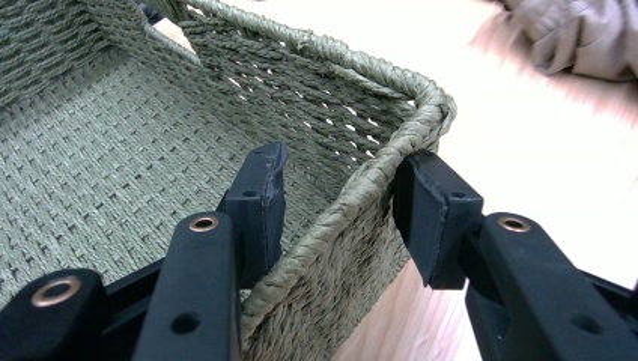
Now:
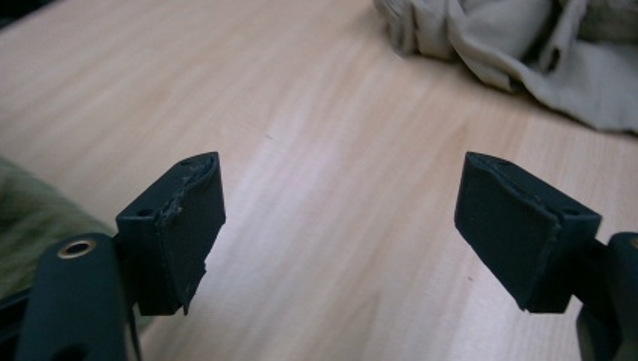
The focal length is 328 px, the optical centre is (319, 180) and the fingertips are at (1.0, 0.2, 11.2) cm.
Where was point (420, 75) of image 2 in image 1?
[577, 98]
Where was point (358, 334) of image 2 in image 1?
out of view
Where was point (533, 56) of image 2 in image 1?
out of view
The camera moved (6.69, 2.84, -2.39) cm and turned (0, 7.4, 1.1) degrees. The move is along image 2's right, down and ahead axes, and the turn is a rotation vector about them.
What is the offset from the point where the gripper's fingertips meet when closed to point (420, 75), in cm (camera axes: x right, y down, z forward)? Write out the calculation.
Match in image 1: (577, 98)
Lens distortion: small
Corrected for the turn = (577, 98) rotated by (0, -7.4, -1.1) degrees = (513, 101)
Disparity in x = 513 − 420 = 93 px
Pixels from centre = 513 − 319 = 194 px
Depth = (focal length × move right − pixels from centre × move ahead) ÷ disparity = (328 × 6.69 − 194 × (-2.39)) ÷ 93 = (2194.32 − (-463.66)) ÷ 93 = 2657.98 ÷ 93 = 28.6 cm
Right of the camera = (x − centre x) × depth ÷ focal length = (420 − 319) × 28.6 ÷ 328 = 8.8 cm
Down from the camera = (y − centre y) × depth ÷ focal length = (75 − 180) × 28.6 ÷ 328 = -9.2 cm
From the fingertips = (right, down, depth) − fingertips = (8.8, -9.2, 28.6) − (1.0, 0.2, 11.2) = (7.8, -9.4, 17.4) cm
Between the fingers? no
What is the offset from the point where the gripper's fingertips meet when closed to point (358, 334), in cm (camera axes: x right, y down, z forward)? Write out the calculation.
Match in image 1: out of view, so can't triangulate
Estimated depth ≈ 16.8 cm
Right of the camera = (x − centre x) × depth ÷ focal length = (358 − 319) × 16.8 ÷ 328 = 2.0 cm
Down from the camera = (y − centre y) × depth ÷ focal length = (334 − 180) × 16.8 ÷ 328 = 7.9 cm
From the fingertips = (right, down, depth) − fingertips = (2.0, 7.9, 16.8) − (1.0, 0.2, 11.2) = (1.0, 7.7, 5.6) cm
Between the fingers? no
